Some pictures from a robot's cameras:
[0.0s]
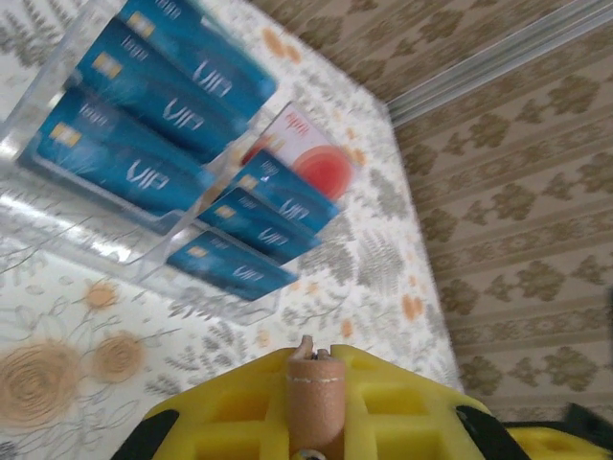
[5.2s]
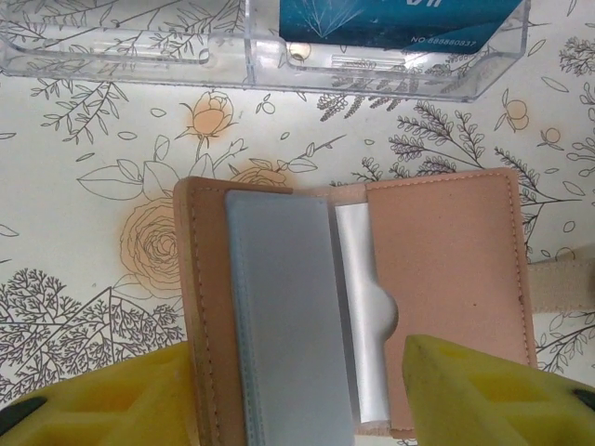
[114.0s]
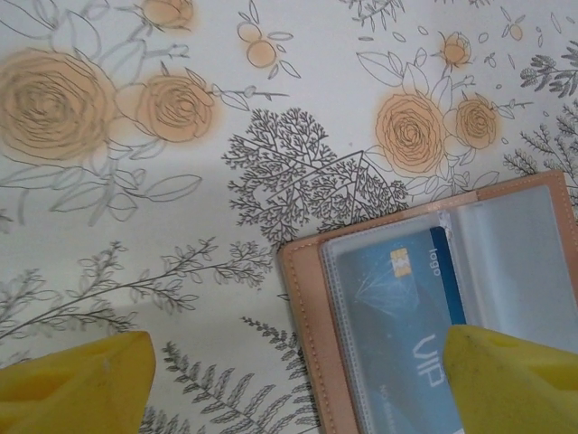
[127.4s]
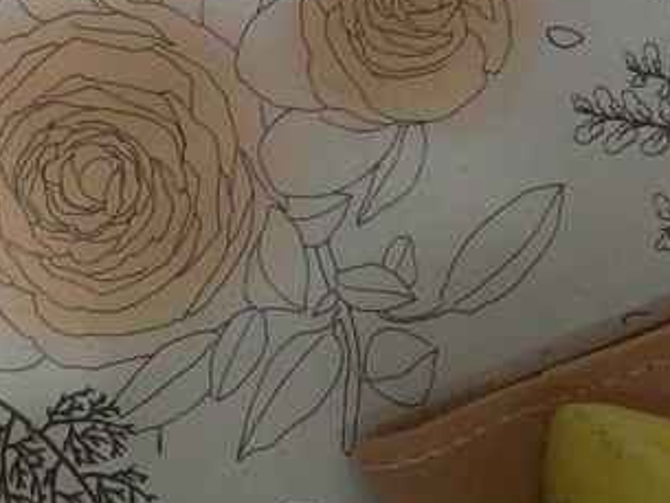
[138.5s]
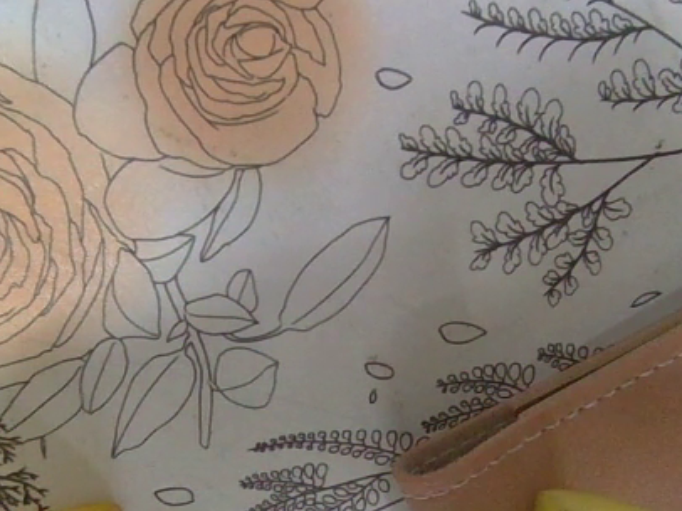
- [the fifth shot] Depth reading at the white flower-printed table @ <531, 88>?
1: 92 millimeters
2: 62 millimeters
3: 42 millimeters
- 1
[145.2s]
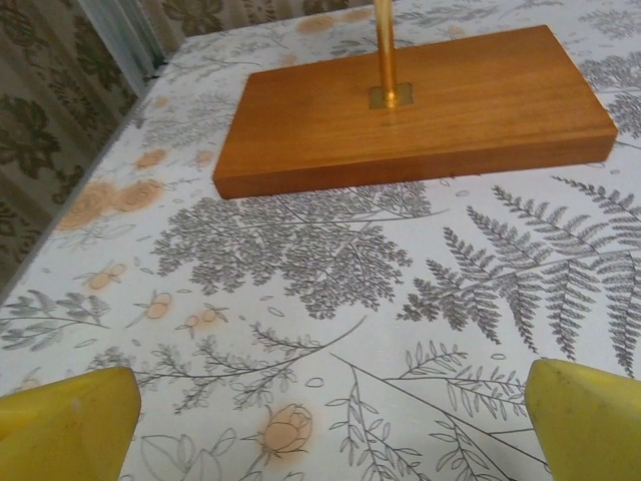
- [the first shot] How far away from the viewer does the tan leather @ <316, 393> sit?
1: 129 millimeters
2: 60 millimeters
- 2
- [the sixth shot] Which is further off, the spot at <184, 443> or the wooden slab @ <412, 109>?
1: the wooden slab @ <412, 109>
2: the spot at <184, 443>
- 1
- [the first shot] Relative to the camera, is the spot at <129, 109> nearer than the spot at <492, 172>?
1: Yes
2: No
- 1
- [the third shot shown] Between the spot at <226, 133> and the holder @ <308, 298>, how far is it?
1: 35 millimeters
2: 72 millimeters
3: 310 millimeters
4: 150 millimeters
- 2
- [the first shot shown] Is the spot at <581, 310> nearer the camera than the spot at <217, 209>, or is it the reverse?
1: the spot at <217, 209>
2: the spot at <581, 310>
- 1
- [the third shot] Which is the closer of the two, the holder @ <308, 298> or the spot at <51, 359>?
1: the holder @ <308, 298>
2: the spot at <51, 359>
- 2
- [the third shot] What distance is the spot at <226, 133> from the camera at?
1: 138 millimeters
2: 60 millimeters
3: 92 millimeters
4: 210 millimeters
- 1
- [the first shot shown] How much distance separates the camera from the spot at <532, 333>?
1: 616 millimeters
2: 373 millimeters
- 1
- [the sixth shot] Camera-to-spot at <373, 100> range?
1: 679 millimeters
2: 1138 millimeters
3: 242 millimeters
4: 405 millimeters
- 3
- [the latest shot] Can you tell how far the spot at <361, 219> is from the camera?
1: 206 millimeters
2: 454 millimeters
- 1
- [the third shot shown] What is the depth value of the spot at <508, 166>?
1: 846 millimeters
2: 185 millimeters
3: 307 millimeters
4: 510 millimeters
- 2
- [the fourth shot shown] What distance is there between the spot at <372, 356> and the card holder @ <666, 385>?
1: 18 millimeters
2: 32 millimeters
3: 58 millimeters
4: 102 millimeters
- 2
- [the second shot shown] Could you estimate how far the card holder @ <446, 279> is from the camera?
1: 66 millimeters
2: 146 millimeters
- 2
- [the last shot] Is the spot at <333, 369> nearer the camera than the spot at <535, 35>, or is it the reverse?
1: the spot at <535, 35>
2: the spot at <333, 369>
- 2
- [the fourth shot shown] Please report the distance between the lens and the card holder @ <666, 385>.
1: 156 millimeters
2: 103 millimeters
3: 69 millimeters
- 2
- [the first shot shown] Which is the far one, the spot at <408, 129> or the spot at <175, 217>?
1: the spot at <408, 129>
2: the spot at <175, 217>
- 1
